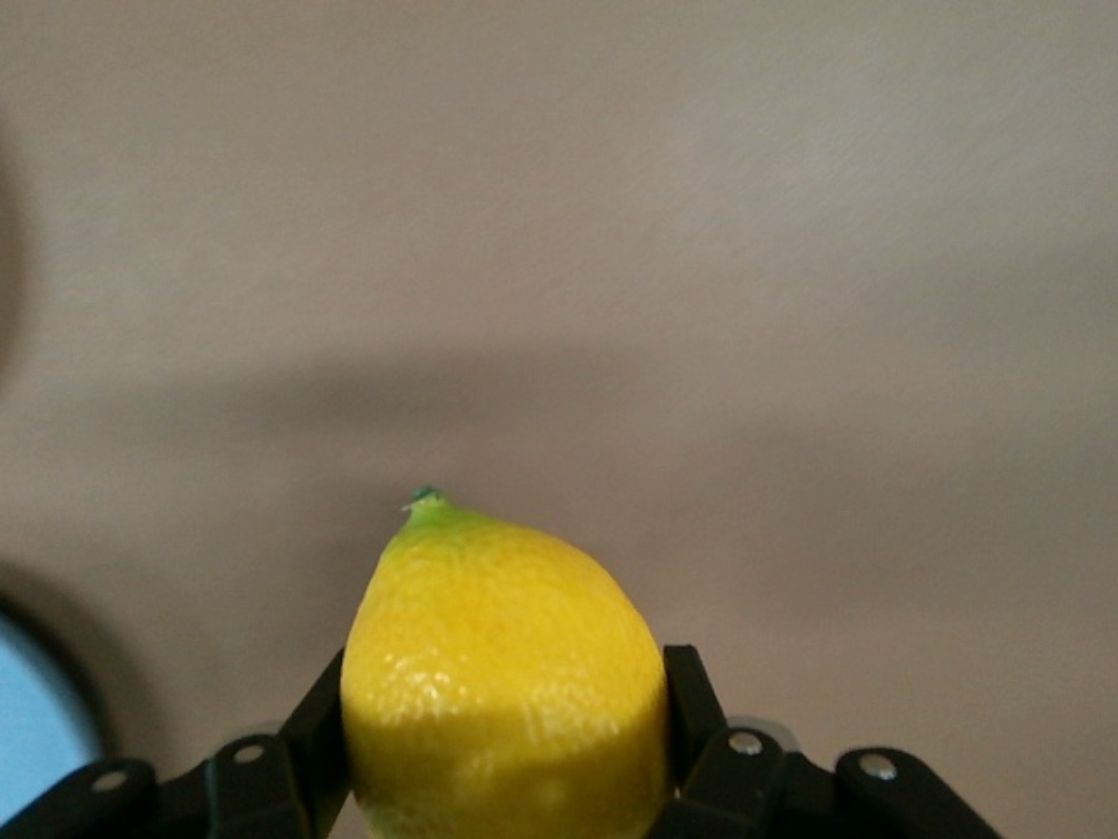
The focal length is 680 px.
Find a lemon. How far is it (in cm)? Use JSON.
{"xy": [507, 691], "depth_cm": 11.7}
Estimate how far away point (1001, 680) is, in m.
0.272
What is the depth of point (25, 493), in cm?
26.9
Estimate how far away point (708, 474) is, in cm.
25.8
